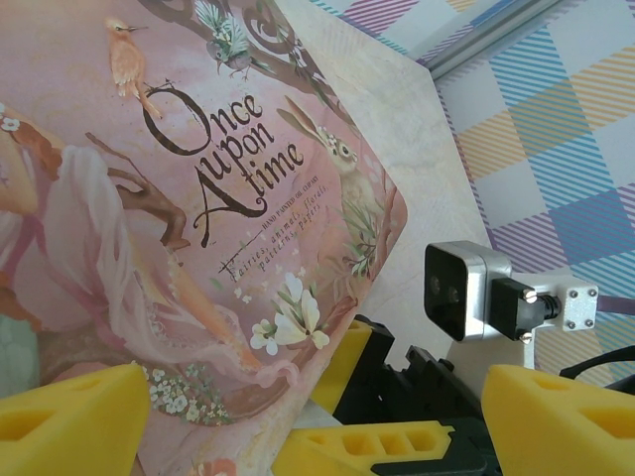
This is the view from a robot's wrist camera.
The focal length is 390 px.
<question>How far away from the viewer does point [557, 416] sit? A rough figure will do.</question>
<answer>7 centimeters.</answer>
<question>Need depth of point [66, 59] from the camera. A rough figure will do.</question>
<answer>12 centimeters.</answer>
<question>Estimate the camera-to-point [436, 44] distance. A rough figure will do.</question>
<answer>Somewhere near 62 centimeters.</answer>
